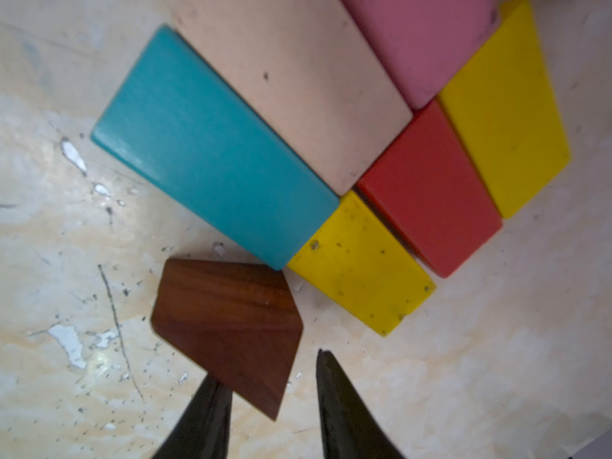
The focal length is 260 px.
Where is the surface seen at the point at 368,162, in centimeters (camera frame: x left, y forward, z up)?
(-1.8, 7.9, 1.9)

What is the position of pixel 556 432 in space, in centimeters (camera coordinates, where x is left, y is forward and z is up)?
(-26.5, 32.4, -20.2)

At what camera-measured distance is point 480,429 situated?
25.2cm

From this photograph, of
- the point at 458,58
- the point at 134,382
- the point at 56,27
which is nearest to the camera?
the point at 56,27

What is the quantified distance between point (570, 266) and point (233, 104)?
216mm

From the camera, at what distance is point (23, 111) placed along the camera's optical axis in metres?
0.055

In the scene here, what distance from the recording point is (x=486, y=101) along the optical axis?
85mm

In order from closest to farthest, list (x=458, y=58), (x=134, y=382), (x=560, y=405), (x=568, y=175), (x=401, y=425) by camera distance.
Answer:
(x=458, y=58), (x=134, y=382), (x=568, y=175), (x=401, y=425), (x=560, y=405)

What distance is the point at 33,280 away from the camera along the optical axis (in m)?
0.072

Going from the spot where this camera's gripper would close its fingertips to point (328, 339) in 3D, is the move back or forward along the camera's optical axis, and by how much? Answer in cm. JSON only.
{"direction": "forward", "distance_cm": 3.6}

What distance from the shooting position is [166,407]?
0.377ft

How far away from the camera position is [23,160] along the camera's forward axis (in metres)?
0.059

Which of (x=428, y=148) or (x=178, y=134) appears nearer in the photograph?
(x=178, y=134)

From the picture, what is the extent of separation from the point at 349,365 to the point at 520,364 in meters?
0.155

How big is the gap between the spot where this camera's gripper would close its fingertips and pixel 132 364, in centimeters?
5.9

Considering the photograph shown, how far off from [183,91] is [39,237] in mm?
63

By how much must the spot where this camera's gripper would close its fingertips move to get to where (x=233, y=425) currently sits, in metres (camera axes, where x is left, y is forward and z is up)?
(0.028, 0.041, -0.050)

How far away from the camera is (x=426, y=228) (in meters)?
0.099

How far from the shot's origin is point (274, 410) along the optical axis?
85mm

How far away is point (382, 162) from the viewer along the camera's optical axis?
8.1cm

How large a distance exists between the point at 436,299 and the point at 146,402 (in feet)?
0.490

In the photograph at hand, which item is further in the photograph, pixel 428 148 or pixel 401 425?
pixel 401 425

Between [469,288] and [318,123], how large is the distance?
132mm

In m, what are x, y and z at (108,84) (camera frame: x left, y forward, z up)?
(0.051, 0.059, 0.035)

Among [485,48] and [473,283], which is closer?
[485,48]

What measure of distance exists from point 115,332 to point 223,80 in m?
0.093

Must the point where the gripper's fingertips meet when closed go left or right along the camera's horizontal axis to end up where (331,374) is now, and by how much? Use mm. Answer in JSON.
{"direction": "right", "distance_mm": 19}
